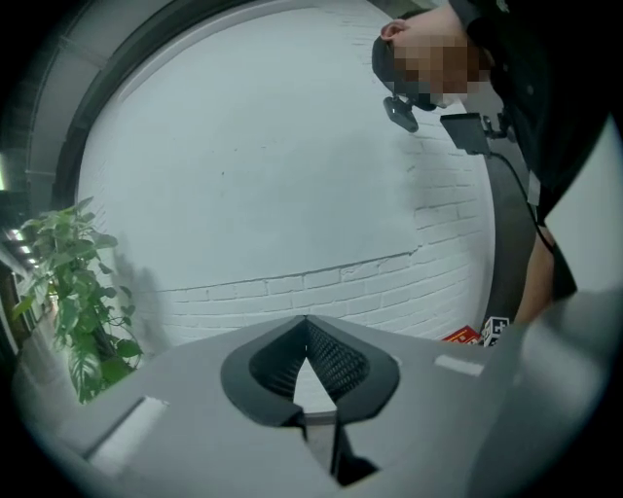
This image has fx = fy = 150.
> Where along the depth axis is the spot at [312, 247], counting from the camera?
About 42.7 centimeters.
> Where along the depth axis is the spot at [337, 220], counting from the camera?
About 41.3 centimeters.
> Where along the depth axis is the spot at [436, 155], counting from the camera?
About 37.2 centimeters.
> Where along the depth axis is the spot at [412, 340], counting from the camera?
About 6.3 centimeters.
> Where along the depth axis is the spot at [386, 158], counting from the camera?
About 38.2 centimeters.
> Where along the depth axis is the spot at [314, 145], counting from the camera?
About 38.3 centimeters.
